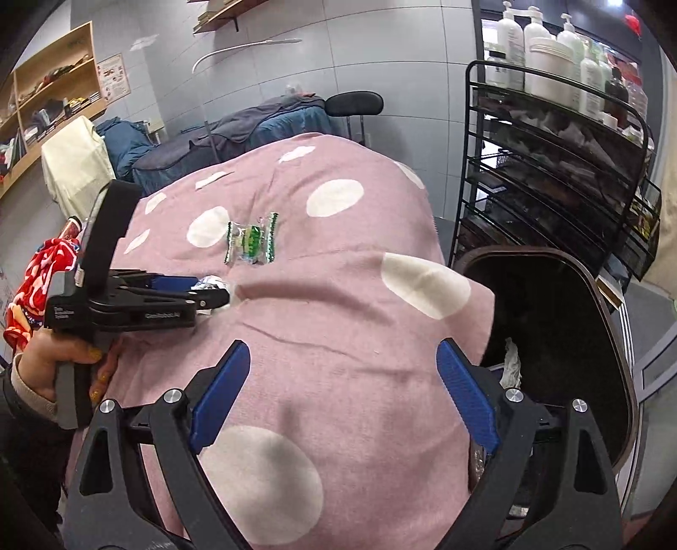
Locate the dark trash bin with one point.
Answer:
(593, 305)

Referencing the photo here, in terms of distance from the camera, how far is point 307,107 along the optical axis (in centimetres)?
104.6

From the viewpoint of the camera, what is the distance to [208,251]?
0.32m

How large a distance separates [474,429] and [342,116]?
1378mm

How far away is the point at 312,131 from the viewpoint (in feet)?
3.60

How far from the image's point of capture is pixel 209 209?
36.0 cm

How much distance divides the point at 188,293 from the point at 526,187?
0.69 metres

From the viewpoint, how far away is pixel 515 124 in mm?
429

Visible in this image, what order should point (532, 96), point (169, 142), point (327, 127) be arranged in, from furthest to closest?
point (169, 142) → point (327, 127) → point (532, 96)

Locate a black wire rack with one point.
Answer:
[550,169]

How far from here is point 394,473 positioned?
0.10m

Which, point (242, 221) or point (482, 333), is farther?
point (242, 221)

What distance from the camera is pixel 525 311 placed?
338 millimetres

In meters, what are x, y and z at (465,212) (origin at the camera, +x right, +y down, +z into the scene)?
(0.394, -0.198, 0.763)

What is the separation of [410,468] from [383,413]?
0.04 meters

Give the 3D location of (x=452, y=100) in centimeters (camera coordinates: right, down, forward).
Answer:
(50.4, -79.8, 93.1)

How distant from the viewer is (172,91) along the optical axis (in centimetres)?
167.7

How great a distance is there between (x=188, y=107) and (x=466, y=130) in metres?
2.43

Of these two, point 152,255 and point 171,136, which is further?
point 171,136
